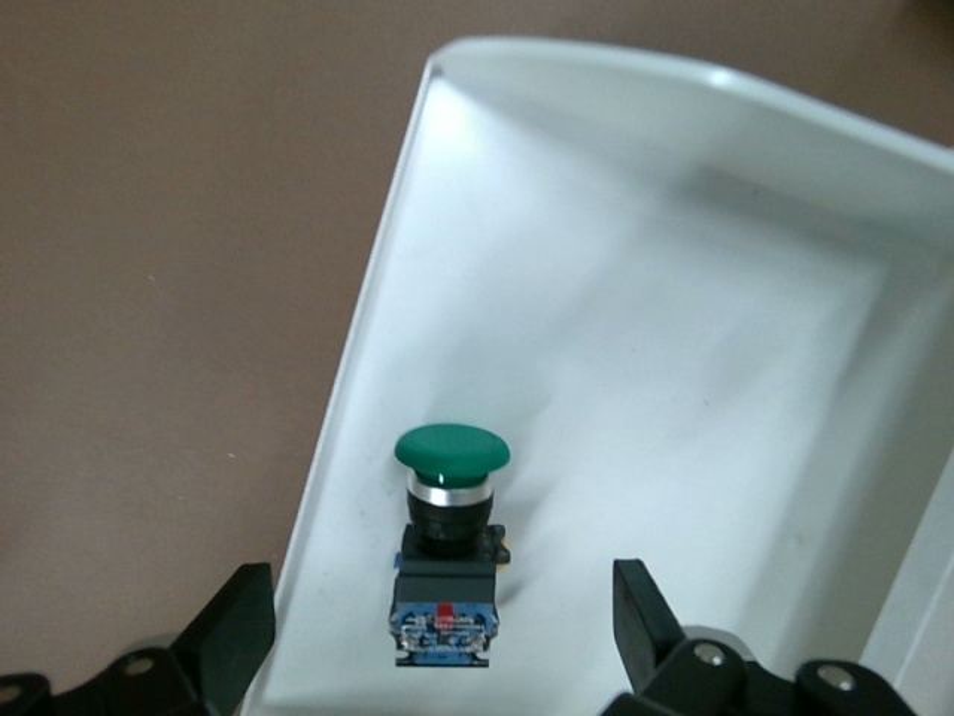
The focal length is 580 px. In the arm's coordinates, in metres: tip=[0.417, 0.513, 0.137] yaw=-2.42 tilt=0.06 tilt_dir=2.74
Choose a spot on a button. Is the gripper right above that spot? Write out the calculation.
Button: at (449, 513)
Spot straight below the gripper: (444, 532)
Gap right in the picture ≈ 0.002 m
Gap up in the picture ≈ 0.006 m
Picture right, in the arm's axes = (cos(yaw), sin(yaw)) = (cos(-2.42), sin(-2.42)) = (-0.751, -0.661)
Picture up, in the arm's axes = (-sin(yaw), cos(yaw)) = (0.661, -0.751)
Move = gap right × picture right + gap up × picture up = 0.002 × (-0.751, -0.661) + 0.006 × (0.661, -0.751) = (0.002, -0.006) m
Target = tip + move = (0.417, 0.513) + (0.002, -0.006) = (0.419, 0.507) m
Length of the move = √(0.002² + (-0.006)²) = 0.006 m
Lined up (within 0.02 m)? 0.006 < 0.02, so yes
